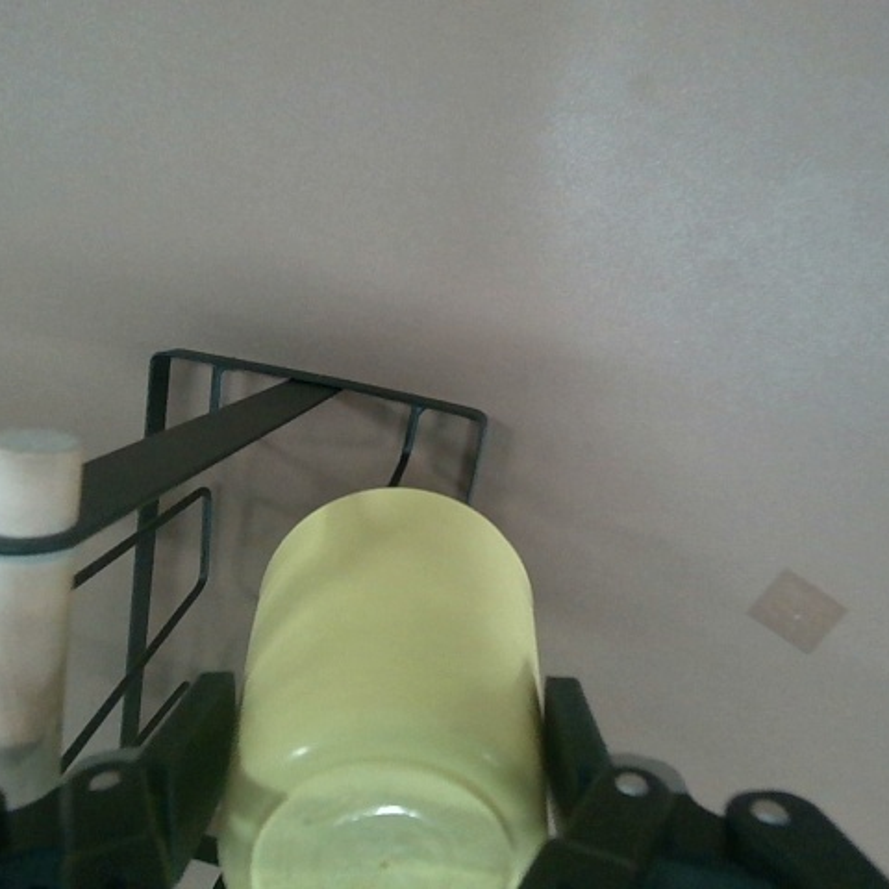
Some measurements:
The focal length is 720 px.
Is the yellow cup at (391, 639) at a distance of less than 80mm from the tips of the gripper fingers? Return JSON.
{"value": true}
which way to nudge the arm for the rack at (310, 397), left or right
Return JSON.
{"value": "left"}
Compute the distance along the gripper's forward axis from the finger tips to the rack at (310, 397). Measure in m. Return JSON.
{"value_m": 0.096}
